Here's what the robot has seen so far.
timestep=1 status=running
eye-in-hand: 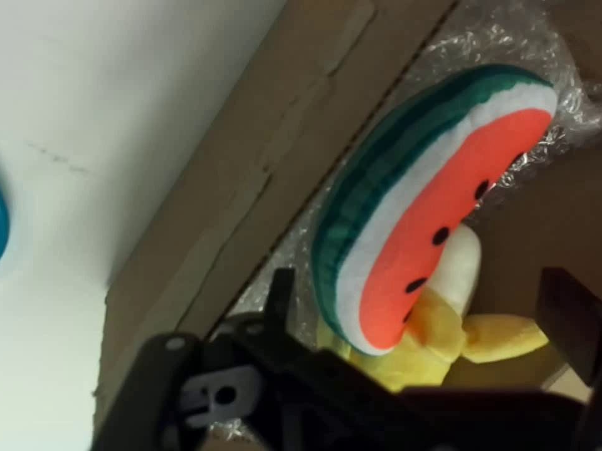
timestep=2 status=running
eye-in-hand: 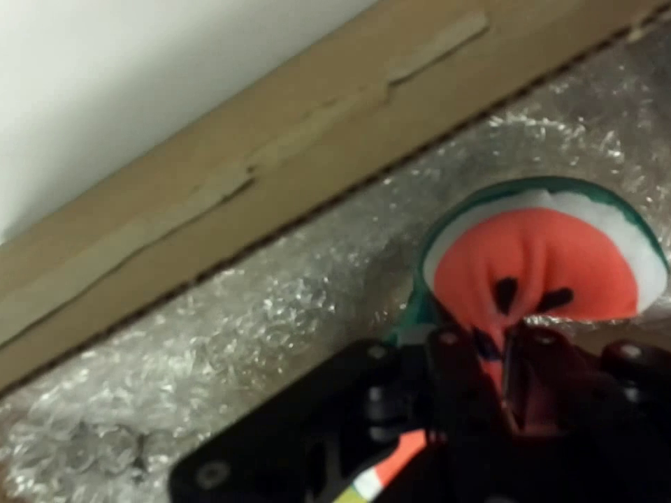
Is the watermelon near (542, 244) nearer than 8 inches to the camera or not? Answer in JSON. {"result": true}
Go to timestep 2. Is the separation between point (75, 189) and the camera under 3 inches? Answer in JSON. {"result": false}
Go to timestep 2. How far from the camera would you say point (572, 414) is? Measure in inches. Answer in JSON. {"result_in": 3.6}
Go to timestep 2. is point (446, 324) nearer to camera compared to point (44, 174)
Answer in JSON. {"result": true}
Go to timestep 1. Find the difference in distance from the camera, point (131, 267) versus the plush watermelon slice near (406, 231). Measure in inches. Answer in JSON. {"result_in": 2.9}
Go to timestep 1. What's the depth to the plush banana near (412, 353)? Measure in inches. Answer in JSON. {"result_in": 8.1}
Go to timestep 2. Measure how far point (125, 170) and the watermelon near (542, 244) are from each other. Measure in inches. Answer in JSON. {"result_in": 5.7}
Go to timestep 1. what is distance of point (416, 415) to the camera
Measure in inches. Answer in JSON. {"result_in": 3.0}
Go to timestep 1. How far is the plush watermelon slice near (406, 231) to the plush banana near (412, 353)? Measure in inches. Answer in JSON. {"result_in": 3.0}
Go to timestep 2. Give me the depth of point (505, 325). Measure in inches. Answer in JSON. {"result_in": 5.4}
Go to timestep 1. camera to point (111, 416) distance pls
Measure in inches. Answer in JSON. {"result_in": 3.5}
